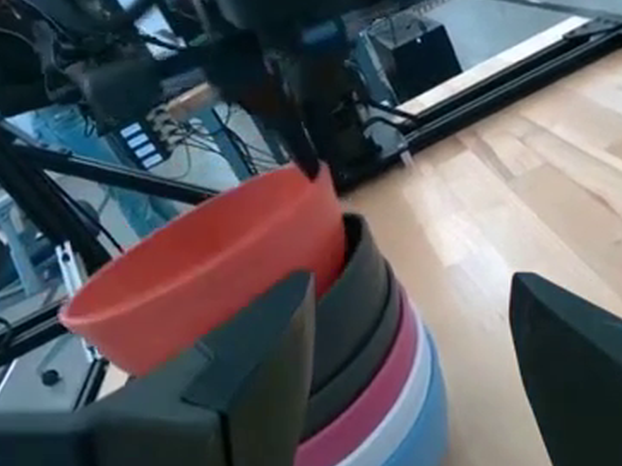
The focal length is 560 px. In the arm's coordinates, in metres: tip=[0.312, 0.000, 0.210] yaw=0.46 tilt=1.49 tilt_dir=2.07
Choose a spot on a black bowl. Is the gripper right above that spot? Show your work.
Black bowl: at (369, 298)
Where the gripper would land: below the image
Gap right in the image: about -0.049 m
Gap up in the image: about 0.124 m
Image right, in the arm's axes = (cos(yaw), sin(yaw)) = (cos(0.46), sin(0.46)) = (0.896, 0.444)
Image up, in the arm's axes = (-sin(yaw), cos(yaw)) = (-0.444, 0.896)
Move = gap right * image right + gap up * image up = -0.049 * (0.896, 0.444) + 0.124 * (-0.444, 0.896) = (-0.099, 0.089) m
New position = tip + move = (0.312, 0.000) + (-0.099, 0.089) = (0.213, 0.089) m
Length of the move = sqrt((-0.099)^2 + 0.089^2) = 0.133 m
Lined up (within 0.02 m)? 0.133 >= 0.02, so no
